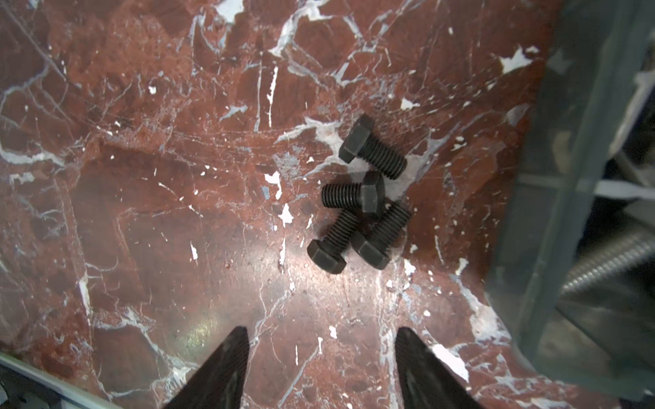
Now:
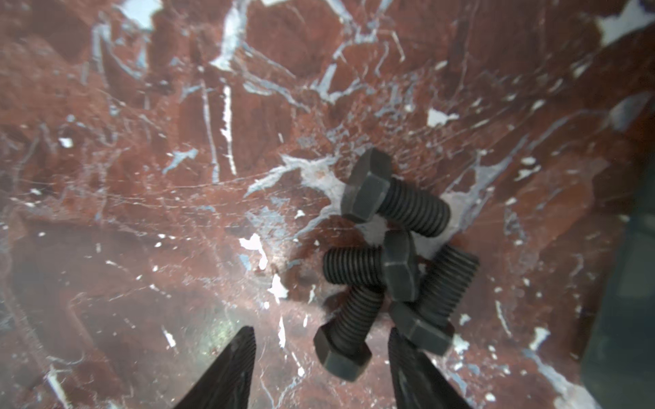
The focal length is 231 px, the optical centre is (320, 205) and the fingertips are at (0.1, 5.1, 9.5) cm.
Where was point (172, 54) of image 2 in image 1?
[243, 41]
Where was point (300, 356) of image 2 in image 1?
[293, 272]
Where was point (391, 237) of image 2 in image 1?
[368, 175]
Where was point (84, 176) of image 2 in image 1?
[159, 116]
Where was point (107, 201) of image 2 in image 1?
[172, 136]
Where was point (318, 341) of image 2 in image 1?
[311, 246]
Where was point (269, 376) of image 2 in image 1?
[266, 289]
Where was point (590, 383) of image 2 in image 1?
[494, 303]
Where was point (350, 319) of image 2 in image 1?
[335, 231]
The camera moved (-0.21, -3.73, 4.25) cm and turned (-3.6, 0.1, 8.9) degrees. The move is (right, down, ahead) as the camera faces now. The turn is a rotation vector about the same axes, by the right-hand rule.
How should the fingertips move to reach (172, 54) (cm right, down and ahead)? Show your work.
In image 1: (243, 41)
Lens distortion: small, but non-square pixels can throw off triangulation
Depth by eye ≈ 9.2 cm
Right of the camera ≈ -5.9 cm
Down from the camera ≈ -5.7 cm
Offset = (right, down, depth) - fingertips = (-5.9, -5.7, 9.2) - (0.1, 5.1, 9.5) = (-6.0, -10.8, -0.3) cm
Is that point where the fingertips would close? no
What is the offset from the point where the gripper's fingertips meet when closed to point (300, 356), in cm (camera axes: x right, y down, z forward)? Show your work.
In image 1: (293, 272)
Lens distortion: small
Corrected for the turn = (293, 272) rotated by (3.6, -0.1, -8.9) degrees = (302, 260)
Parallax in y = 260 - 356 = -96 px
Pixels from centre = 260 - 205 = 55 px
Depth = (focal length * move down - pixels from centre * move ahead) / parallax = (231 * (-3.73) - 55 * 4.25) / (-96) = (-861.63 - 233.75) / (-96) = -1095.38 / (-96) = 11.4 cm
Right of the camera ≈ -1.0 cm
Down from the camera ≈ 7.0 cm
Offset = (right, down, depth) - fingertips = (-1.0, 7.0, 11.4) - (0.1, 5.1, 9.5) = (-1.1, 1.9, 1.9) cm
Is that point where the fingertips would close? no
